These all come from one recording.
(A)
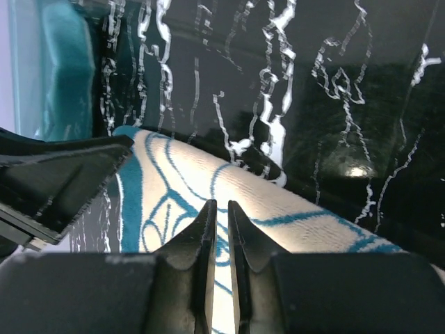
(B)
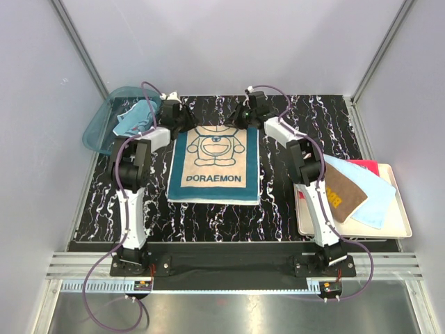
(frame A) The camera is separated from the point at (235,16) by 18.8cm.
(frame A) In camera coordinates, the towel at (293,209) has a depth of 14.7cm.
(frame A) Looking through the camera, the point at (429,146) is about 11.5cm away.
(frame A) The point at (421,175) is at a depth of 11.8cm.
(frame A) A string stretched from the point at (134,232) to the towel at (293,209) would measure 23.1cm.
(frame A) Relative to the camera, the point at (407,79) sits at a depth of 11.8cm.
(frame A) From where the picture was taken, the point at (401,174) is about 12.4cm away.
